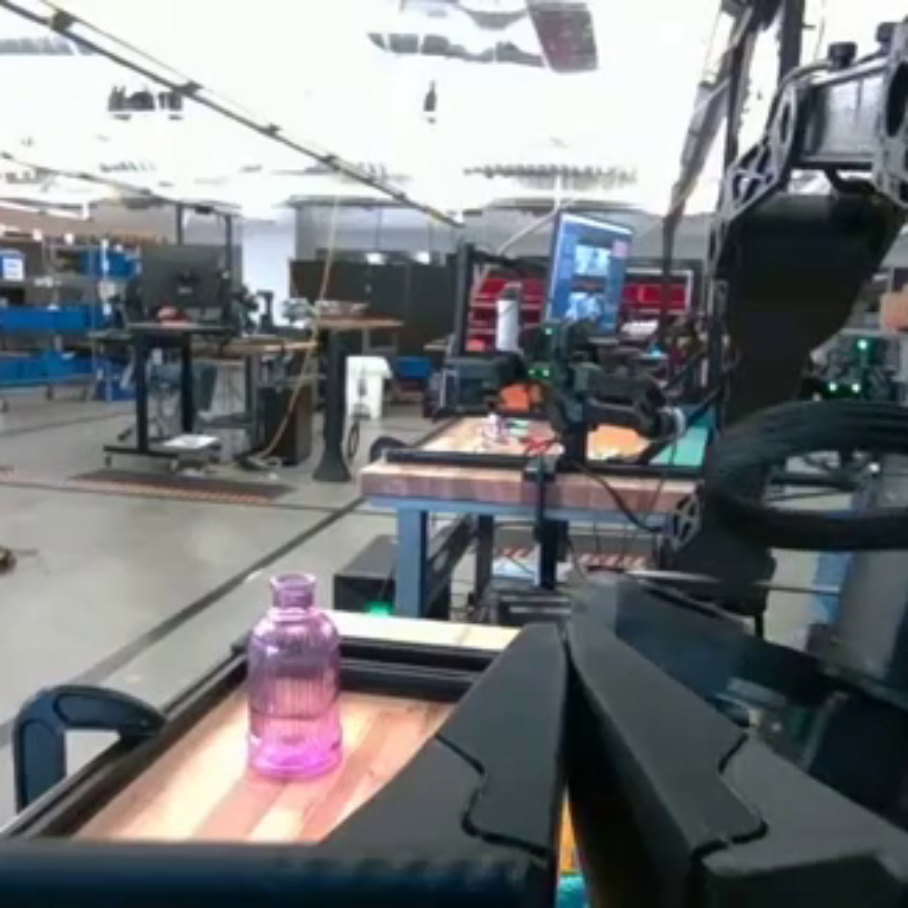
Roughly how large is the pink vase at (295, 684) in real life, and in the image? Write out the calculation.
Physical size ≈ 13.5 cm
Opposite edges: (295, 575), (295, 778)
Size in the image = 778 − 575 = 203 px
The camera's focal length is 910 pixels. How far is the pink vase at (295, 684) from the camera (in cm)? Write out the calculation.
Depth = focal length × physical size / size in the image = 910 × 13.5 / 203 = 60.5 cm
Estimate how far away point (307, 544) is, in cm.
443.0
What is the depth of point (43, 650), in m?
3.12
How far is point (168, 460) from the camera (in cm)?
580.2
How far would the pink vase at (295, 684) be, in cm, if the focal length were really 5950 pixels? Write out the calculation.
Depth = focal length × physical size / size in the image = 5950 × 13.5 / 203 = 395.7 cm
